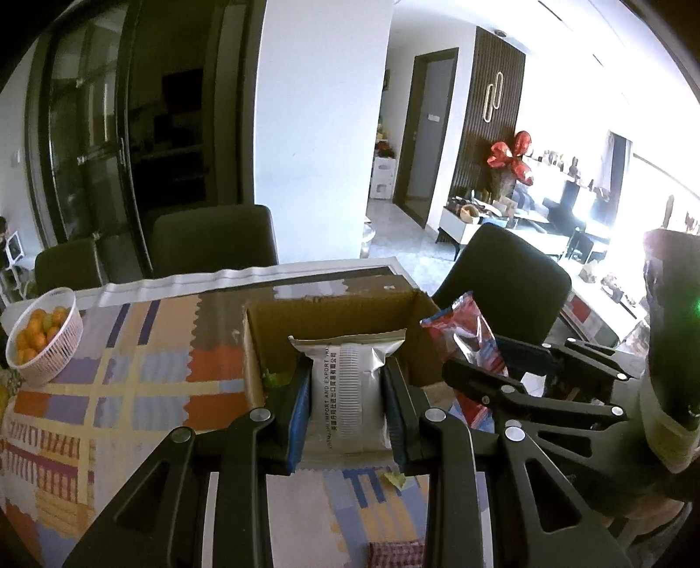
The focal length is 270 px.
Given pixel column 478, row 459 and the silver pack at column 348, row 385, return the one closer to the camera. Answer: pixel column 478, row 459
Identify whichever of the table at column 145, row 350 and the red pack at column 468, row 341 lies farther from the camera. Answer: table
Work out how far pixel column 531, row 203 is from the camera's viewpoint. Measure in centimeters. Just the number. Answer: 269.1
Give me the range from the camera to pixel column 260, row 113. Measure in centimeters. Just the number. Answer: 96.4
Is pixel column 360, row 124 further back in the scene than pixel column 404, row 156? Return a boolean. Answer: False
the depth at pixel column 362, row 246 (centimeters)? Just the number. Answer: 203.9
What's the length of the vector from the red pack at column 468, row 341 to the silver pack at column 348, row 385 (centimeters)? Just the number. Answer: 8.8
